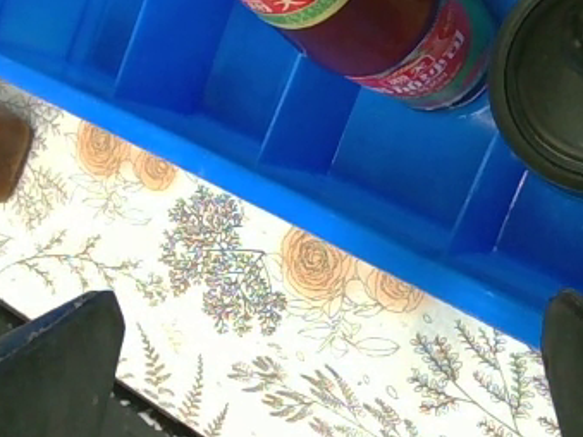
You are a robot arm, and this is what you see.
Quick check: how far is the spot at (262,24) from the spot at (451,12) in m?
About 0.143 metres

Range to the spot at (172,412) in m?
About 0.386 metres

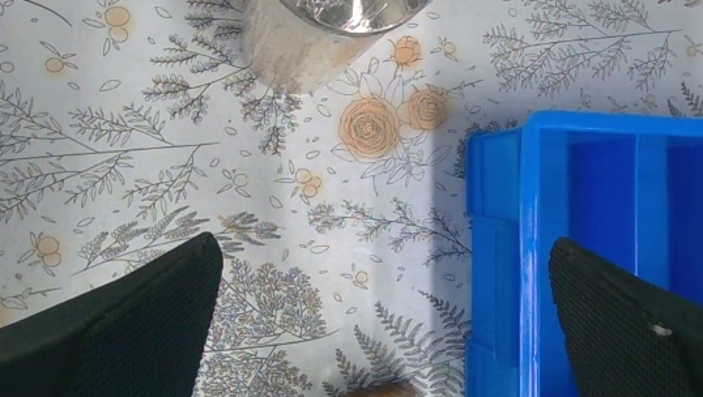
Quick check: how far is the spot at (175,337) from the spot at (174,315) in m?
About 0.005 metres

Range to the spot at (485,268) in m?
About 0.342 metres

